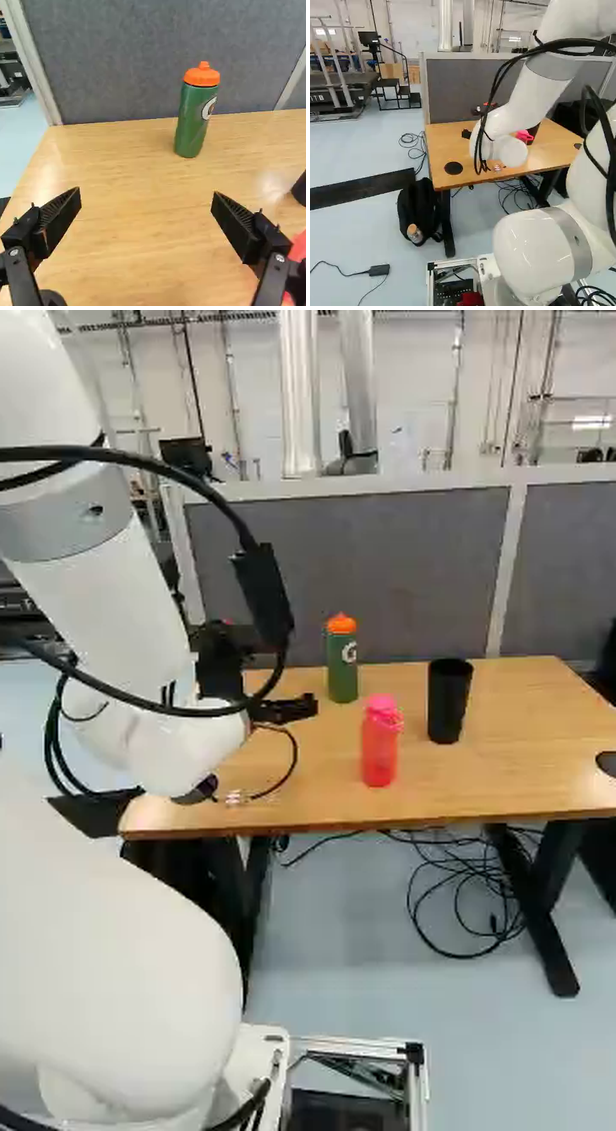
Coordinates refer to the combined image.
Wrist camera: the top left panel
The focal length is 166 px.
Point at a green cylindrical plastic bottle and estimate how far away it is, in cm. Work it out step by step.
Location: (192, 120)
Opposite edges: (187, 157), (205, 61)
Size in pixels = sqrt((205 - 187)**2 + (157 - 61)**2) = 98 px
Actual size ~ 21.9 cm
Distance = focal length * actual size / size in pixels = 166 * 21.9 / 98 = 37.1 cm
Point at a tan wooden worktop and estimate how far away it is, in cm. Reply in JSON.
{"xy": [132, 232], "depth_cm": 29.6}
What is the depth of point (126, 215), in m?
0.320
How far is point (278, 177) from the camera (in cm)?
39.6
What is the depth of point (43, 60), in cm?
44.8
